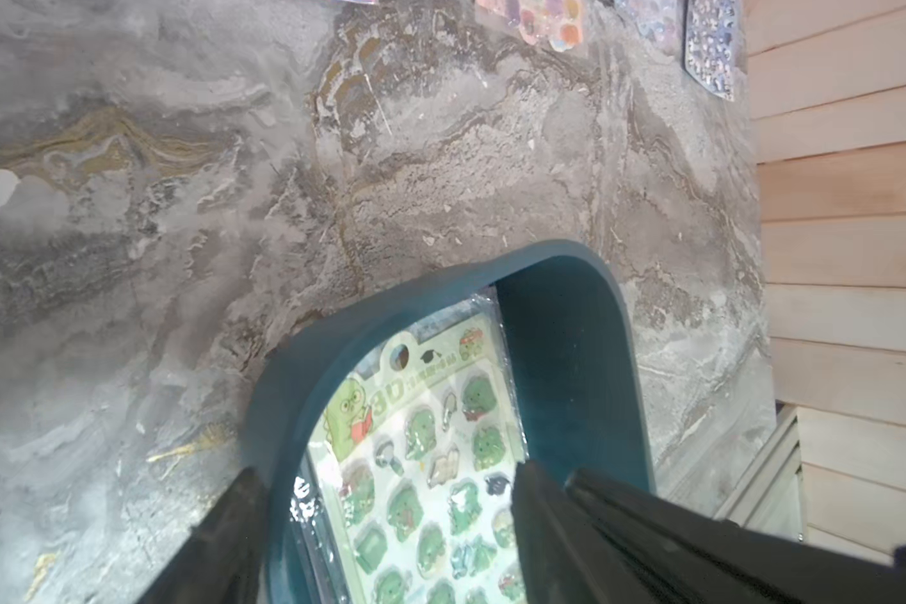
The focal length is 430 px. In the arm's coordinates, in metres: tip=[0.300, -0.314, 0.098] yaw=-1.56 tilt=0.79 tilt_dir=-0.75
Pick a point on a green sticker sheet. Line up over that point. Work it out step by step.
Green sticker sheet: at (417, 444)
Spot straight below the gripper: (268, 395)
Offset right in the image ≈ 0.056 m
Offset up in the image ≈ -0.023 m
Image right, in the arm's axes = (cos(yaw), sin(yaw)) = (cos(-1.56), sin(-1.56)) = (0.011, -1.000)
Image up, in the arm's axes = (-sin(yaw), cos(yaw)) = (1.000, 0.011)
Move = offset right * image right + offset up * image up = 0.056 * (0.011, -1.000) + (-0.023) * (1.000, 0.011) = (-0.022, -0.056) m
Goal = tip + move = (0.300, -0.314) + (-0.022, -0.056) = (0.278, -0.370) m
Length of the move = sqrt((-0.022)^2 + (-0.056)^2) = 0.060 m
Lined up already (within 0.02 m)? 0.060 >= 0.02, so no
